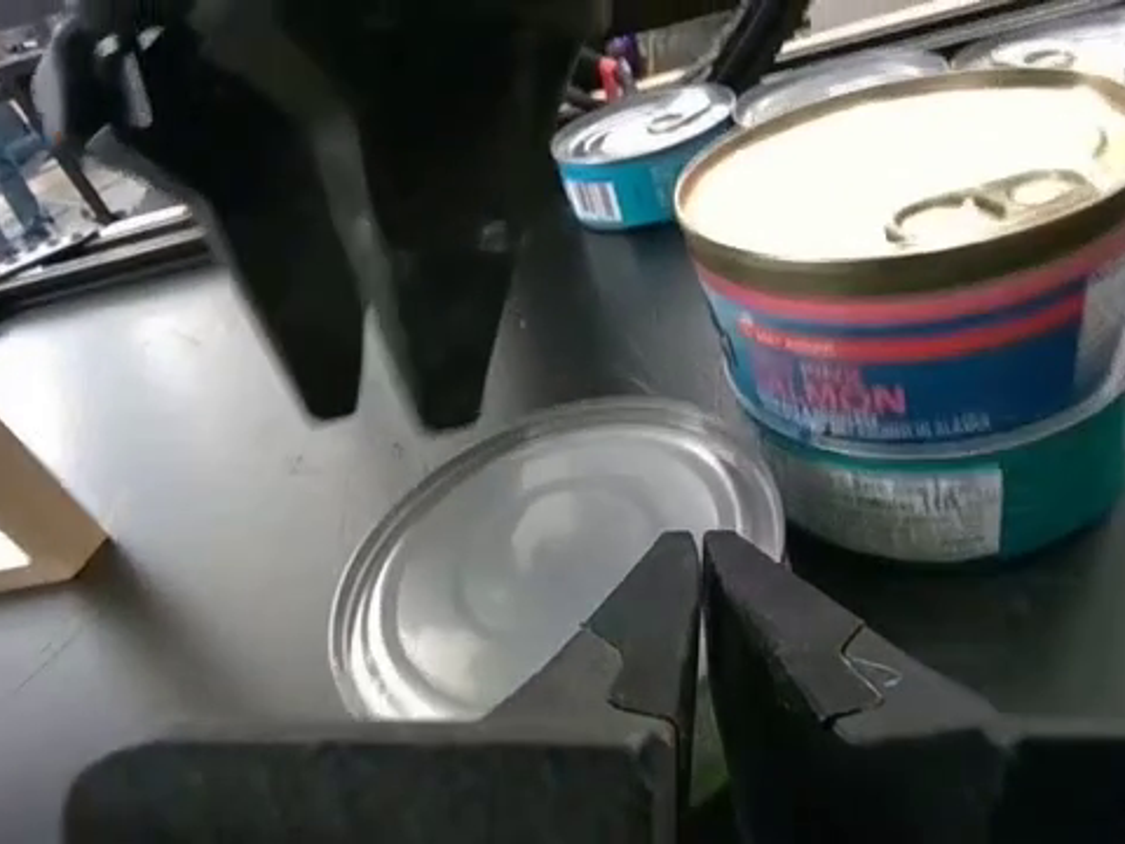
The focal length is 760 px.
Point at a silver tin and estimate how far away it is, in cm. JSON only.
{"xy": [798, 83], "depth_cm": 33.9}
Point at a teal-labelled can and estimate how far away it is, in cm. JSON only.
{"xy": [980, 500], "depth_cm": 13.8}
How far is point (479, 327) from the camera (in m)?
0.138
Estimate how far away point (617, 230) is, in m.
0.335
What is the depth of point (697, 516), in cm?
14.0
